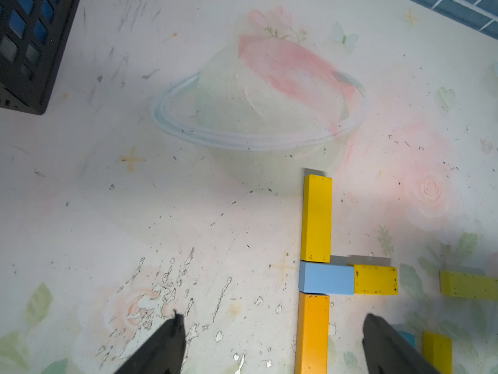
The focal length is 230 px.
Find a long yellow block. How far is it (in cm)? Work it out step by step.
Position in the image: (314, 303)
Endpoints: (297, 337), (327, 338)
Apparent span = √((327 − 297)² + (338 − 337)²) = 30 px
Real span ≈ 3.2 cm
Distance = focal length × real span / apparent span = 230 × 3.2 / 30 = 24.5 cm
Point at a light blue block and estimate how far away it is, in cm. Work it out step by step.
Position in the image: (323, 279)
Endpoints: (299, 276), (354, 279)
Apparent span = √((354 − 299)² + (279 − 276)²) = 55 px
Real span ≈ 6.2 cm
Distance = focal length × real span / apparent span = 230 × 6.2 / 55 = 25.9 cm
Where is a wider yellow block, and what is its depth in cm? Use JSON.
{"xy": [376, 280], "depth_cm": 26.6}
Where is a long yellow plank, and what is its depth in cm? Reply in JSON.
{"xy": [436, 344], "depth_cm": 27.6}
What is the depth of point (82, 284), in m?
0.201
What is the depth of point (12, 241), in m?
0.193
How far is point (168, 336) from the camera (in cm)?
7.9
